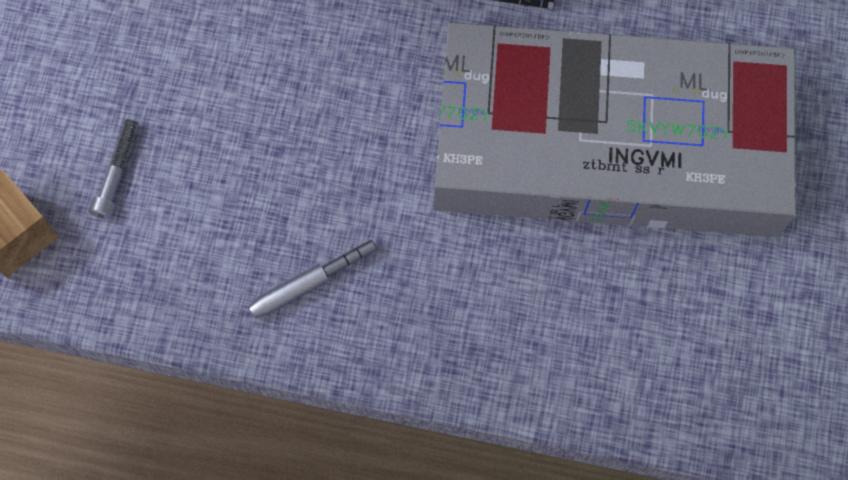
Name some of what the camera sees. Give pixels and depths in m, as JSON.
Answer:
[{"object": "box", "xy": [617, 130], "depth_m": 0.686}]

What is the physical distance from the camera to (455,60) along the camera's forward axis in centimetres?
69.7

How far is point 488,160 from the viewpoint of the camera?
68.1cm

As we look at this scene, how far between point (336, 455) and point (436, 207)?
73.7cm

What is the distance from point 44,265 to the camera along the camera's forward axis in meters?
0.700

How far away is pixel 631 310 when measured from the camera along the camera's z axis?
0.697 meters

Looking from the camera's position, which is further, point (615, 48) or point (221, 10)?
point (221, 10)

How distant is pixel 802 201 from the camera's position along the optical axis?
715 mm

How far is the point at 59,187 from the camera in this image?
2.340 feet

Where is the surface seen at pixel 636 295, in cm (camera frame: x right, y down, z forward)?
(10.9, 2.8, 69.9)

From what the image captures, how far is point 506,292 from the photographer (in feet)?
2.292

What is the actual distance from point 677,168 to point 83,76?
31.8 cm

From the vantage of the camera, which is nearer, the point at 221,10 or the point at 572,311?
the point at 572,311

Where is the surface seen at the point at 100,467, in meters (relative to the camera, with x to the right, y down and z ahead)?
(-0.330, 0.232, 1.391)

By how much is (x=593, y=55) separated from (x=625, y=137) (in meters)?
0.047

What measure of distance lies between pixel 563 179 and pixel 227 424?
2.649 ft

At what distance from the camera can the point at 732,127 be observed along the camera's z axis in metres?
0.688
